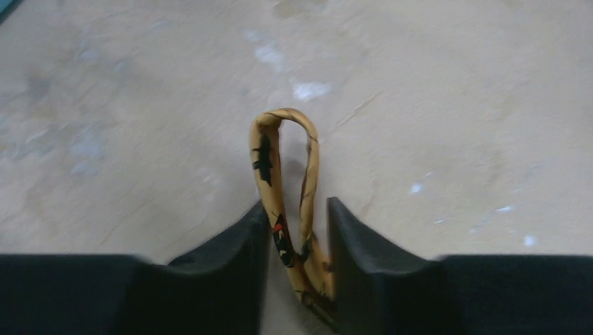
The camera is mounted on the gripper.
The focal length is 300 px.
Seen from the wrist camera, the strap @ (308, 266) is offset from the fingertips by four millimetres right.
